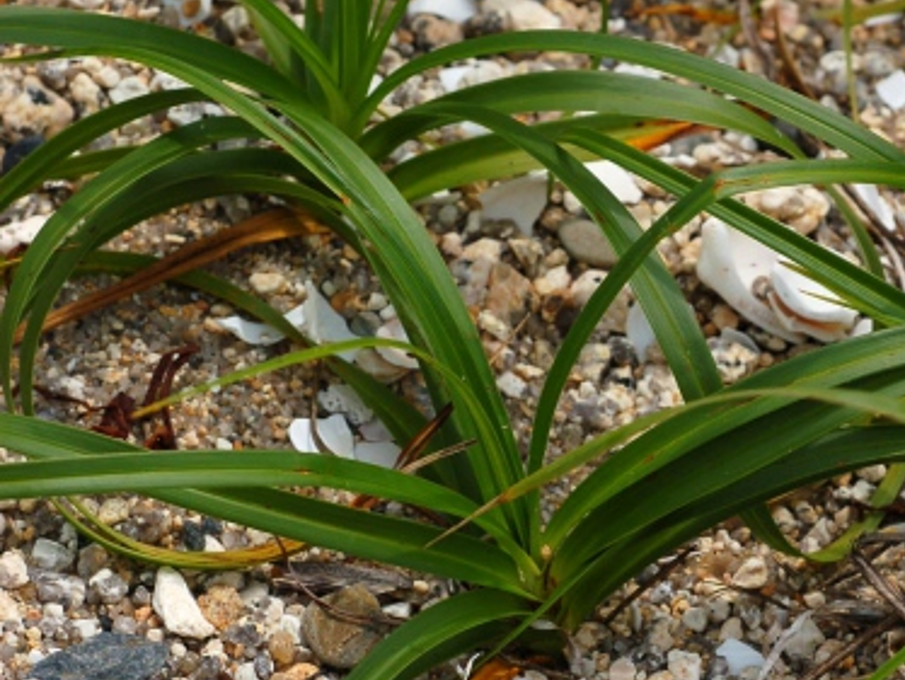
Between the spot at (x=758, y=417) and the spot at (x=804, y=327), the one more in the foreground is the spot at (x=758, y=417).
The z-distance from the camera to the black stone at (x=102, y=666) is 72.2 cm.
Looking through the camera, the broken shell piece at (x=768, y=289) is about 80.5 cm away.
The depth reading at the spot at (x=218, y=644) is 73.6 cm.
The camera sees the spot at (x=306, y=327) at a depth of 79.2 cm.
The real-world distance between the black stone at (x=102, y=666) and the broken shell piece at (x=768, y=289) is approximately 21.4 cm.
